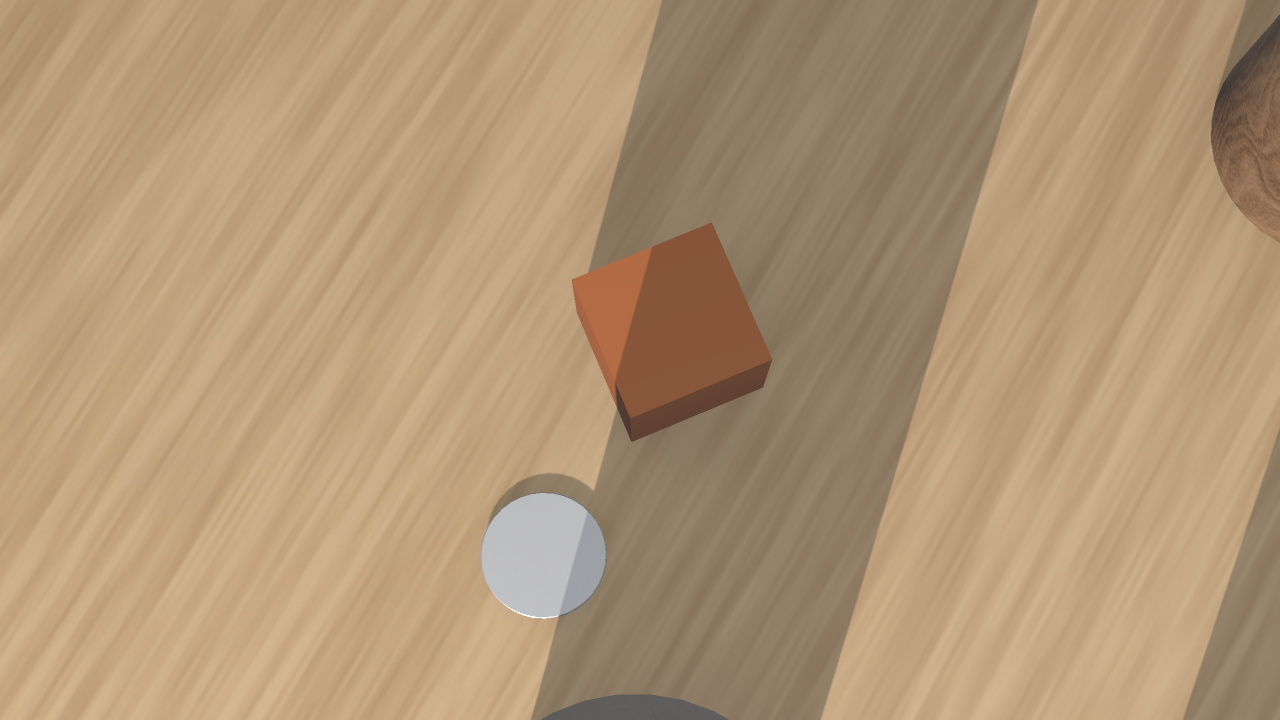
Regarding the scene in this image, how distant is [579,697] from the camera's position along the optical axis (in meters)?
0.382

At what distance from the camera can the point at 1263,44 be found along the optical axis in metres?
0.375

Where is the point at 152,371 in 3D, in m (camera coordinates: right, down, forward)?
(-0.101, 0.002, 0.396)

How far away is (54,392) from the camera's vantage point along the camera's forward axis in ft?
1.295

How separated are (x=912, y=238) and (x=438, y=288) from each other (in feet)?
0.329

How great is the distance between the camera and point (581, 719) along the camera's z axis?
266 mm

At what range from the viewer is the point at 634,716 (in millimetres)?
265

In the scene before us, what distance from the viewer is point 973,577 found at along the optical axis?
0.387m

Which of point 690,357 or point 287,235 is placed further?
point 287,235

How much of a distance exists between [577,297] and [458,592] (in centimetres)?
6.6

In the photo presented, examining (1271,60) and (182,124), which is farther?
(182,124)

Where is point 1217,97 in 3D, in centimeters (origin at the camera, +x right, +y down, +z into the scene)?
(12.3, -5.6, 40.5)

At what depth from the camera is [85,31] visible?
1.346 feet

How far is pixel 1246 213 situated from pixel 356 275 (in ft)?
0.613

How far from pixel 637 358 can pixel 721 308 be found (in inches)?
0.75

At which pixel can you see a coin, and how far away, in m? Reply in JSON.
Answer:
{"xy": [543, 555], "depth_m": 0.386}

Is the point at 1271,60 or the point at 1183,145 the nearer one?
the point at 1271,60

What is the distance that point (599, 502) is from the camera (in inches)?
15.35
